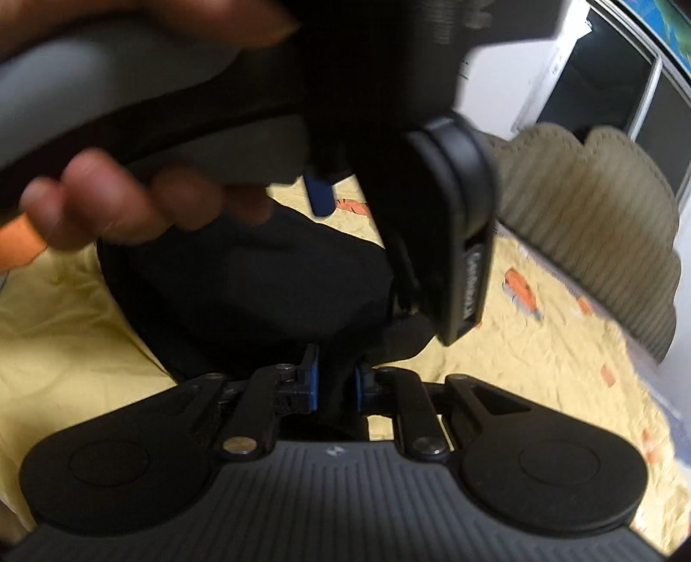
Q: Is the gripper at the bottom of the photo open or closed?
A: Mostly closed
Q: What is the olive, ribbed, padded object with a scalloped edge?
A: A headboard
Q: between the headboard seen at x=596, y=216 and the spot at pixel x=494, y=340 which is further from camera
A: headboard seen at x=596, y=216
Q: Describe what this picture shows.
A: A black gripper with blue-edged jaws is in front of a dark item on a yellow patterned cloth, while a hand holds another black and grey device up close and a padded headboard stands behind.
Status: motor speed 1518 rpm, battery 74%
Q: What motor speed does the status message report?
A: 1518 rpm
